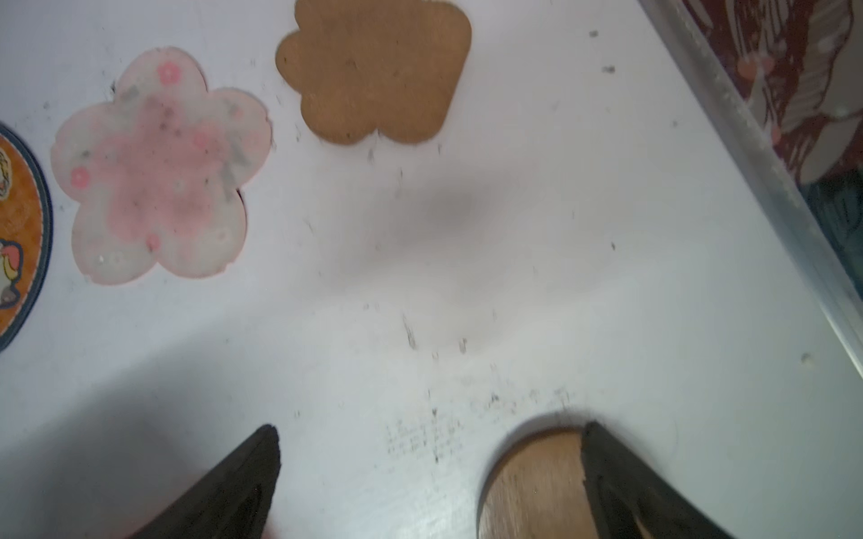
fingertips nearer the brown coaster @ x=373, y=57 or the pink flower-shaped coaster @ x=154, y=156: the brown coaster
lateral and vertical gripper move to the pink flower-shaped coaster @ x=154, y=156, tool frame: left: 18.9 cm and up: 5.9 cm
